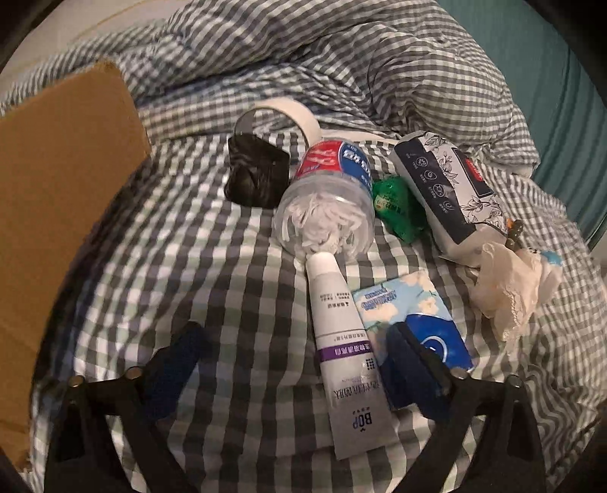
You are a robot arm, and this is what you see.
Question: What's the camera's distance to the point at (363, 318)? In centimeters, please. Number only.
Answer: 11.8

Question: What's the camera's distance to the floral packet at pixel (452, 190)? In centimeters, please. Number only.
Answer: 13.9

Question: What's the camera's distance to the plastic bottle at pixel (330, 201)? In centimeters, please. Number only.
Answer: 13.5

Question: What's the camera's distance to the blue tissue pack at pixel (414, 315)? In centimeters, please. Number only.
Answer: 11.2

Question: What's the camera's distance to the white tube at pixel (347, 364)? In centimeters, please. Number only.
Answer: 10.2

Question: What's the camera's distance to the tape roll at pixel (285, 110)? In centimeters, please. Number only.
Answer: 16.8

